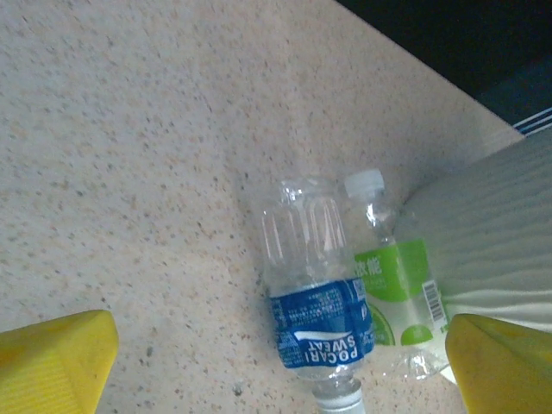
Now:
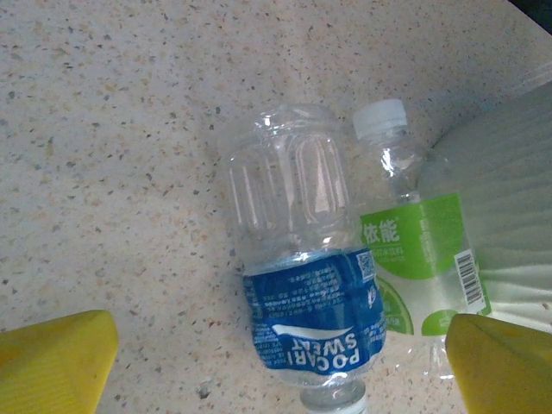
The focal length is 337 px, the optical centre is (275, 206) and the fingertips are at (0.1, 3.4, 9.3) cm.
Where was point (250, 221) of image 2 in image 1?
[278, 256]
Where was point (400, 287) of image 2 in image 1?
[383, 308]
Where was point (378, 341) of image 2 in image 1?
[369, 344]
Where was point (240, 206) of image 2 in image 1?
[269, 246]
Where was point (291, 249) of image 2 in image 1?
[307, 277]
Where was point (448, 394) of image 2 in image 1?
[425, 404]
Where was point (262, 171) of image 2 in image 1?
[286, 222]
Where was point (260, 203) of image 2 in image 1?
[284, 244]
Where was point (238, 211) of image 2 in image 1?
[268, 250]
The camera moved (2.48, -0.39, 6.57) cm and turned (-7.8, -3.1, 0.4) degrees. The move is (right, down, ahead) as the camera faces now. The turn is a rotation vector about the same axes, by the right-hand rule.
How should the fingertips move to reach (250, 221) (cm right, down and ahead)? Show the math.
Match in image 1: (278, 256)
Lens distortion: small
With the camera's turn undone = (278, 256) rotated by (7.8, 3.1, -0.4) degrees = (296, 210)
Parallax in x = 296 - 250 = 46 px
Pixels from centre = 296 - 275 = 21 px
Depth = (focal length * move right - pixels from centre * move ahead) / parallax = (337 * 2.48 - 21 * 6.57) / 46 = (835.76 - 137.97) / 46 = 697.79 / 46 = 15.2 cm
Right of the camera = (x - centre x) * depth / focal length = (250 - 275) * 15.2 / 337 = -1.1 cm
Down from the camera = (y - centre y) * depth / focal length = (221 - 206) * 15.2 / 337 = 0.7 cm
Offset = (right, down, depth) - fingertips = (-1.1, 0.7, 15.2) - (0.1, 3.4, 9.3) = (-1.2, -2.7, 5.9) cm
Between the fingers? no
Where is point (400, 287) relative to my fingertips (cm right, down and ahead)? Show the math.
Match in image 1: (383, 308)
Lens distortion: small
With the camera's turn undone = (383, 308) rotated by (7.8, 3.1, -0.4) degrees = (400, 260)
Parallax in y = 260 - 287 = -27 px
Pixels from centre = 260 - 206 = 54 px
Depth = (focal length * move down - pixels from centre * move ahead) / parallax = (337 * (-0.39) - 54 * 6.57) / (-27) = (-131.43 - 354.78) / (-27) = -486.21 / (-27) = 18.0 cm
Right of the camera = (x - centre x) * depth / focal length = (400 - 275) * 18.0 / 337 = 6.7 cm
Down from the camera = (y - centre y) * depth / focal length = (287 - 206) * 18.0 / 337 = 4.3 cm
Offset = (right, down, depth) - fingertips = (6.7, 4.3, 18.0) - (0.1, 3.4, 9.3) = (6.6, 0.9, 8.7) cm
Between the fingers? no
